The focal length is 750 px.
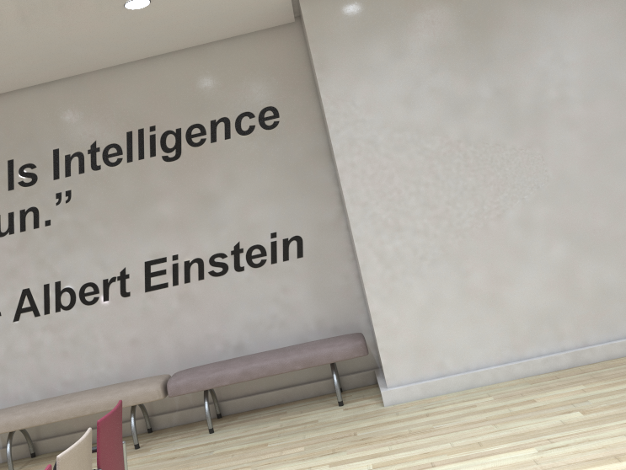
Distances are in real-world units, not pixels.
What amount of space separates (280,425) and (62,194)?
305 centimetres

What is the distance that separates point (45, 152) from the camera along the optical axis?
7.15m

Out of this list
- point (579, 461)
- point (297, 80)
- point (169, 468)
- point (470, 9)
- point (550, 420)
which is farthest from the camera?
point (297, 80)

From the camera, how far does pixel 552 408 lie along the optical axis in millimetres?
5293

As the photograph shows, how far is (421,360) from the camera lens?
6292mm

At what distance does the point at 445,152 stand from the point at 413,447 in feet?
7.99

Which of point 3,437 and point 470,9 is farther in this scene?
point 3,437

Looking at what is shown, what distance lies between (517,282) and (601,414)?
152 cm

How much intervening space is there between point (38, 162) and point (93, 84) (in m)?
0.94

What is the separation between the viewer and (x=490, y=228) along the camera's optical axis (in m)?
6.25

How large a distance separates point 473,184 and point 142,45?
3136 millimetres

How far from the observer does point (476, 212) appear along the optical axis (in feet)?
20.5

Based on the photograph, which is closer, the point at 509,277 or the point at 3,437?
the point at 509,277

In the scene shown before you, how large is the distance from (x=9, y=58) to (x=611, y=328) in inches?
214

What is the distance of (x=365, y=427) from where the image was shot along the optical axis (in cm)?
580

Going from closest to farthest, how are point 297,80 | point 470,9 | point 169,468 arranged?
point 169,468, point 470,9, point 297,80

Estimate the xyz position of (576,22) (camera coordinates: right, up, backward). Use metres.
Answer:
(2.16, 1.74, -6.18)

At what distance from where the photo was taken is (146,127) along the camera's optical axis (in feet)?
23.4

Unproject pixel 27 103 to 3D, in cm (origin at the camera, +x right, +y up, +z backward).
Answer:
(-278, 128, -714)

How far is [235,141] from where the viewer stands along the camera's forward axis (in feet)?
23.3

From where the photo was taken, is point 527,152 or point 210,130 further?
point 210,130

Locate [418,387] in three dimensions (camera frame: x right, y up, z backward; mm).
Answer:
(866, -1254, -6239)

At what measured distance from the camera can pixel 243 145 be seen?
7.11 metres
